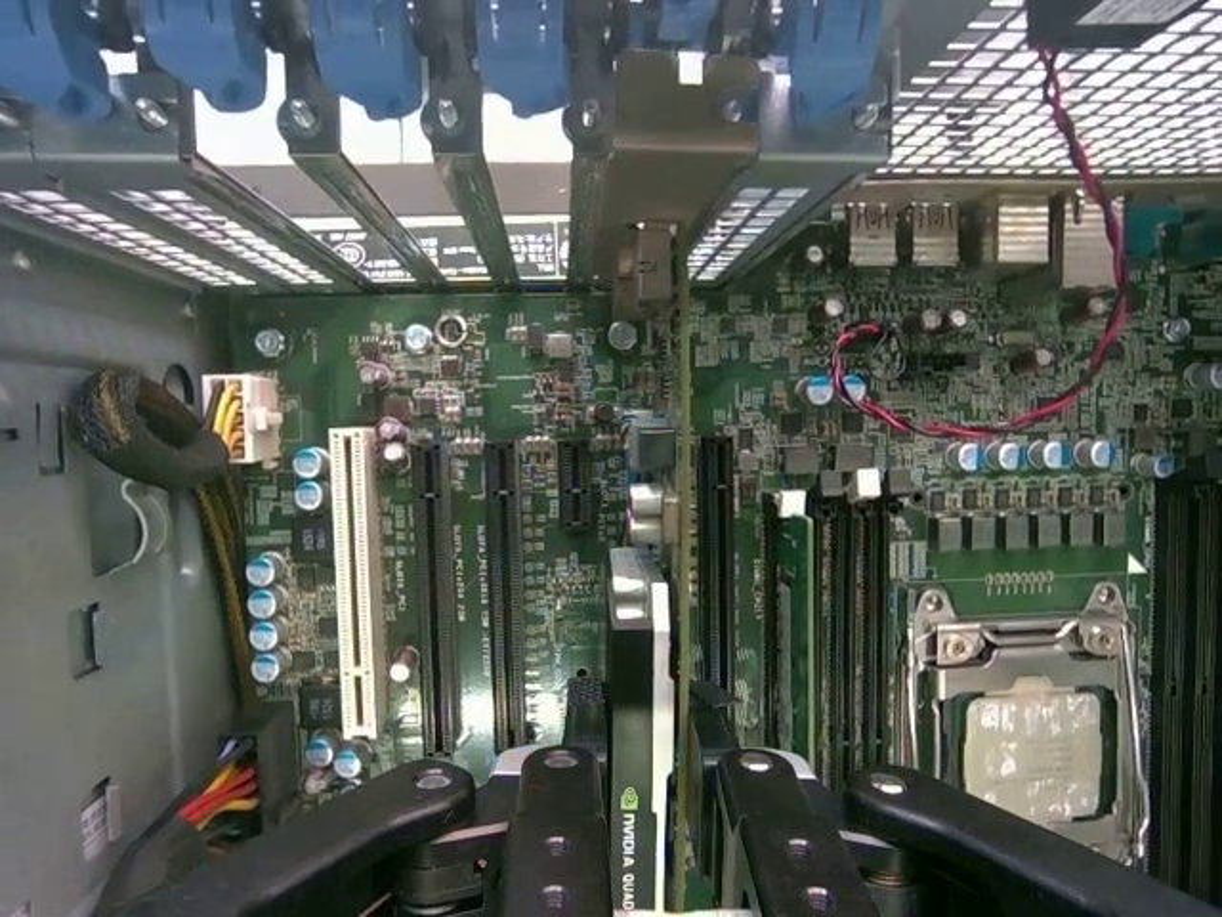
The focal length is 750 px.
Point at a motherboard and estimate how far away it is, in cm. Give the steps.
Position in the image: (930, 602)
Endpoints: (247, 533), (1190, 533)
Size in the image = 1190 - 247 = 943 px
Actual size: about 28.3 cm
Distance from the camera = focal length * actual size / size in the image = 750 * 28.3 / 943 = 22.5 cm
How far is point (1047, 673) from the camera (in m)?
0.227
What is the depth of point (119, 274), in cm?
16.8
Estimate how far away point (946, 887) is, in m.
0.091
